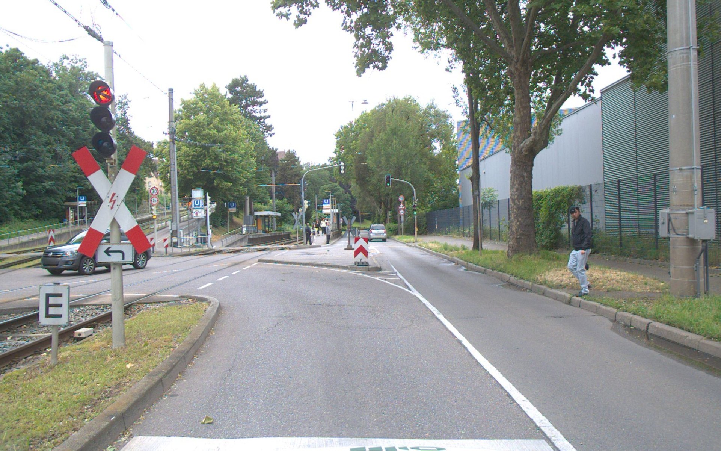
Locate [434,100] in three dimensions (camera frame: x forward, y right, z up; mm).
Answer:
(75792, 8514, 14462)

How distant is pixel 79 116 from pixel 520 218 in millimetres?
65734

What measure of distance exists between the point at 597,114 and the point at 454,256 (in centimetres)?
1065

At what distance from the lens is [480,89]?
2231 centimetres

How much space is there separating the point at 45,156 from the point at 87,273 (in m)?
46.9

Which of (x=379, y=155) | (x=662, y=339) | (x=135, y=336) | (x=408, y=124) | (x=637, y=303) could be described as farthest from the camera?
(x=408, y=124)

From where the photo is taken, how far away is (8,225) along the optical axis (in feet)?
196

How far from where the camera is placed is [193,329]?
27.2 ft

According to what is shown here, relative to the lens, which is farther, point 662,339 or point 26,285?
point 26,285

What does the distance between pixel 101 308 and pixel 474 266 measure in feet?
47.0

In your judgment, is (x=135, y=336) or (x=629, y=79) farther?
(x=629, y=79)

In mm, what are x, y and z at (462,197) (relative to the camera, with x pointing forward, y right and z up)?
(69540, 11061, 2697)

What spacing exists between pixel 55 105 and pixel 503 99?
59.3m

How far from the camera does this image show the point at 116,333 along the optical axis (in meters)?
8.52

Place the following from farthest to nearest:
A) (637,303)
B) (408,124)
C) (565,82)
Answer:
(408,124) → (565,82) → (637,303)

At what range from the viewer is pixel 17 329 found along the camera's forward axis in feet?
34.6

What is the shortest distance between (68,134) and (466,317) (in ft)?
236

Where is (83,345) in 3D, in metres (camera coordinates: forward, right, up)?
(7.66, -3.57, -1.49)

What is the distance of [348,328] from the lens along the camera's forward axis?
9.07 meters

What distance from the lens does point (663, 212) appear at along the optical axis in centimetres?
1119

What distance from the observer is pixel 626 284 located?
13555 mm

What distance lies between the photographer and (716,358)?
7.57 m
